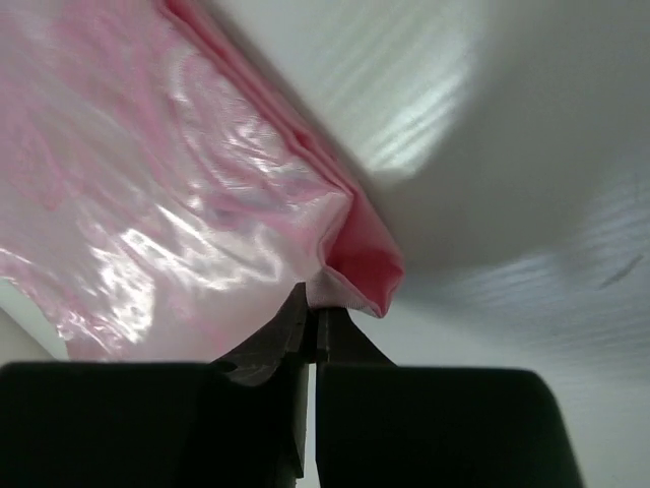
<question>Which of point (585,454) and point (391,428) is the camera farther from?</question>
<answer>Between point (585,454) and point (391,428), the more distant from the lens is point (585,454).</answer>
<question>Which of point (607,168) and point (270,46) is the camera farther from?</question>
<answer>Between point (607,168) and point (270,46), the more distant from the lens is point (270,46).</answer>
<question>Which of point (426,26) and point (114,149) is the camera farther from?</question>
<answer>Between point (426,26) and point (114,149), the more distant from the lens is point (114,149).</answer>
